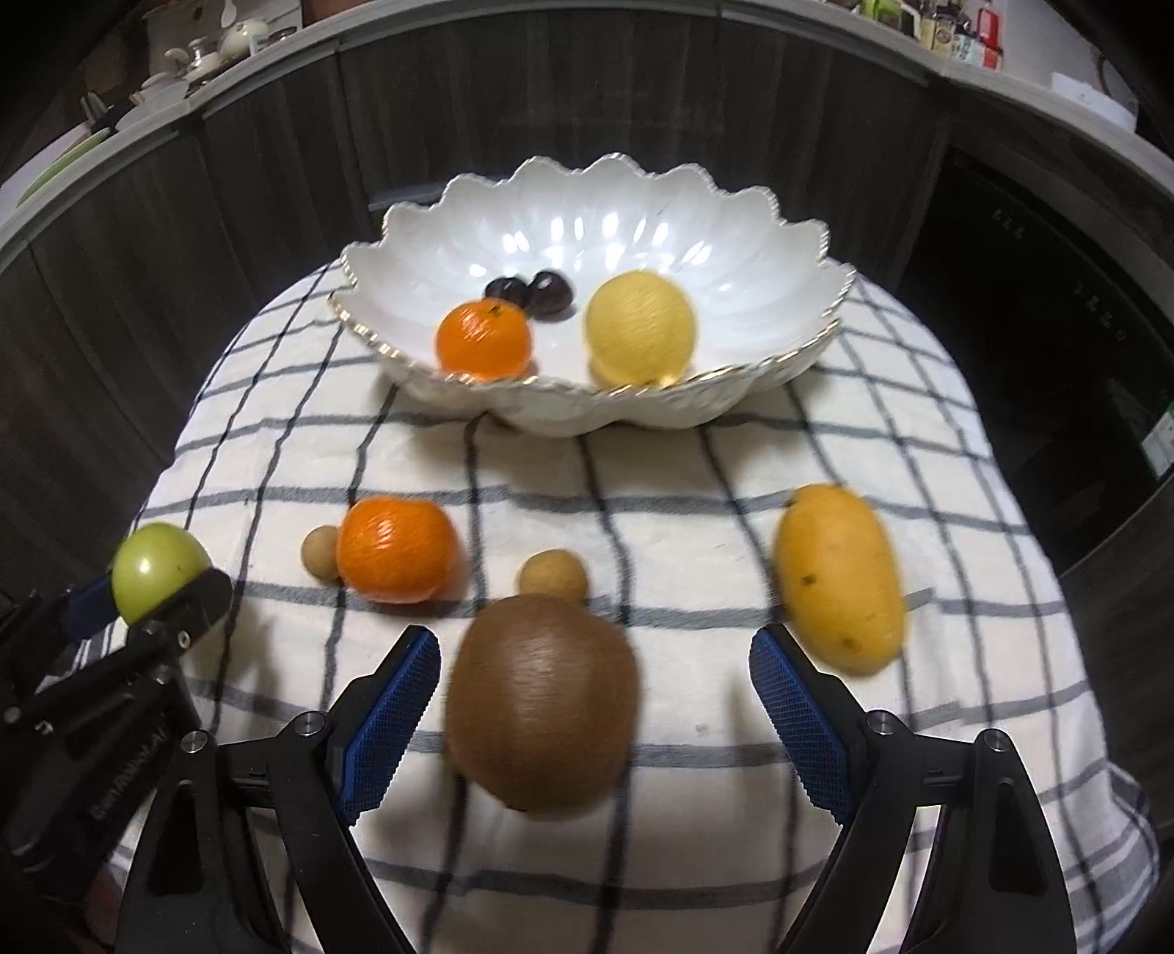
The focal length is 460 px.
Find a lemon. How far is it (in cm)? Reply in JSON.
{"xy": [642, 326], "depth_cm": 18.3}
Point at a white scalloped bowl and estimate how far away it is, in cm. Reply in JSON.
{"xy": [764, 286], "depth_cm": 25.1}
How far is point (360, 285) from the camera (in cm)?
20.3
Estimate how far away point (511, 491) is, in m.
0.195
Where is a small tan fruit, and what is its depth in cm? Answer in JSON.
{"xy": [552, 571], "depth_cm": 15.2}
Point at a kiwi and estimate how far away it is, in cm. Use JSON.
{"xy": [544, 687], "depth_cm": 10.6}
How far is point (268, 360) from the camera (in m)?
0.256
